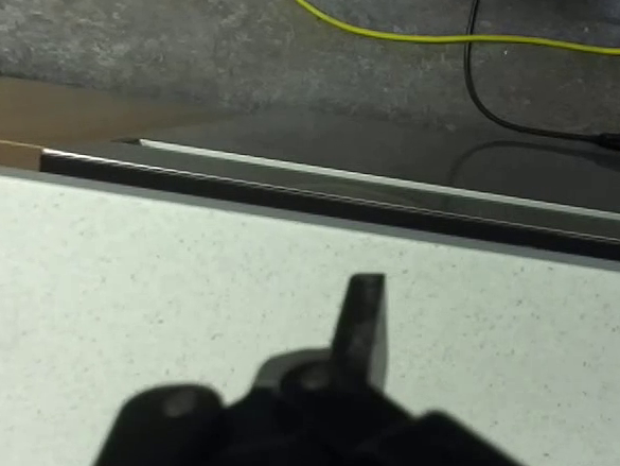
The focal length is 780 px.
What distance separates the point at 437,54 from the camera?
1291 millimetres

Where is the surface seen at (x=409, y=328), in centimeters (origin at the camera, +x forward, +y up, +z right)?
(44.3, -5.4, 5.7)

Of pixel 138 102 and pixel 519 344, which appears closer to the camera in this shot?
pixel 519 344

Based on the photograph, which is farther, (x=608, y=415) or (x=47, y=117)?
(x=47, y=117)

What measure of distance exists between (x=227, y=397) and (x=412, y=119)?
0.93 m

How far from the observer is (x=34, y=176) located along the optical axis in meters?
0.48

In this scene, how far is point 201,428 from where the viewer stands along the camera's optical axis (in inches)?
4.28

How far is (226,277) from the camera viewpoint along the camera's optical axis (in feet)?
1.51

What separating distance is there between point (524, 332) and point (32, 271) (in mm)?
285

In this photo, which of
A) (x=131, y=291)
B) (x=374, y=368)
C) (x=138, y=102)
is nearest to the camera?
(x=374, y=368)

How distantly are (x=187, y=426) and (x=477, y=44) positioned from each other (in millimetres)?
1249

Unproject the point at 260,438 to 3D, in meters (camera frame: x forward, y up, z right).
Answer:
(0.116, -0.029, -0.007)

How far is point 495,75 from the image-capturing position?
1278 mm

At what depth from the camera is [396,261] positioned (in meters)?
0.44

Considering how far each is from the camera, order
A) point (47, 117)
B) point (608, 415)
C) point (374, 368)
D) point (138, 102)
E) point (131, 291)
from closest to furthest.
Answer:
point (374, 368) → point (608, 415) → point (131, 291) → point (47, 117) → point (138, 102)

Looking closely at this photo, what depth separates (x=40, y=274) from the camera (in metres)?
0.48

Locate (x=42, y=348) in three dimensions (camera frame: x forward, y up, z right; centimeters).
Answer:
(49.3, -6.7, -15.3)

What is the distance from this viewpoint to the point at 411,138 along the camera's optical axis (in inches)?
41.67

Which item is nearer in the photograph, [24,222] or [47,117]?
[24,222]

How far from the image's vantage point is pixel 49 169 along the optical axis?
0.53 m

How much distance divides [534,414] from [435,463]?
1.224 feet

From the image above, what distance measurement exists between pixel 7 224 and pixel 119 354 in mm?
97

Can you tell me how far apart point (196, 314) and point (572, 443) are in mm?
229
